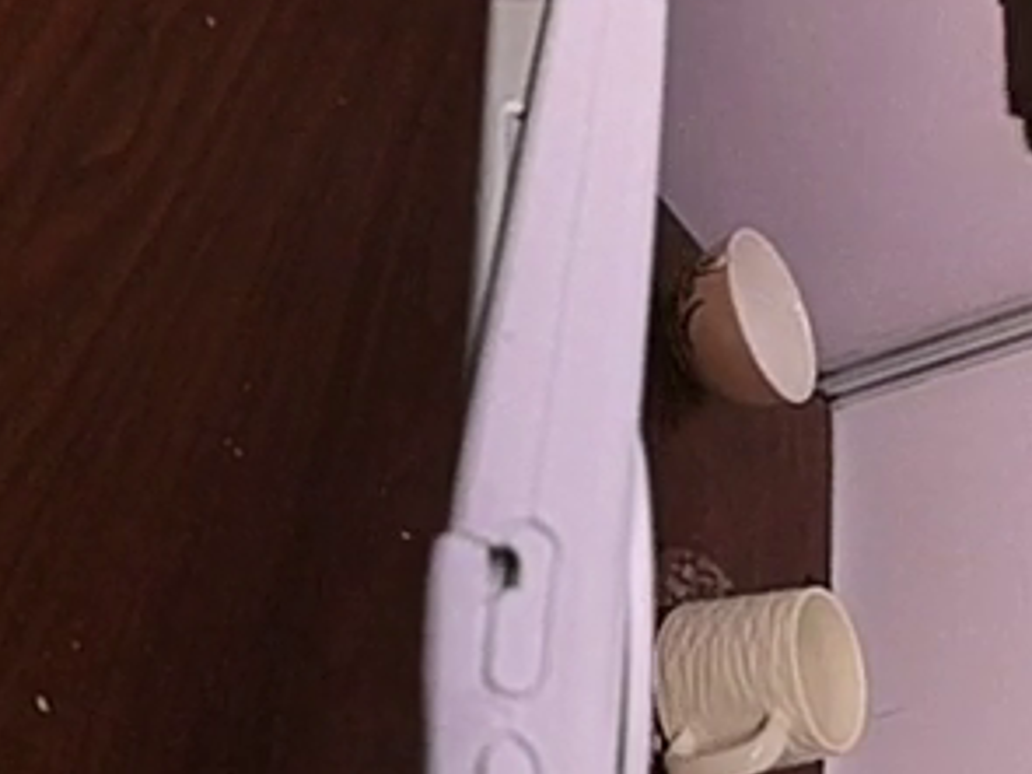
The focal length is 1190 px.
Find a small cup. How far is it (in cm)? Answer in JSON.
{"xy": [743, 316], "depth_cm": 69.6}
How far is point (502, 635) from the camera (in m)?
0.07
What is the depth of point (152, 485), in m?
0.41
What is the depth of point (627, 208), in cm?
9.3
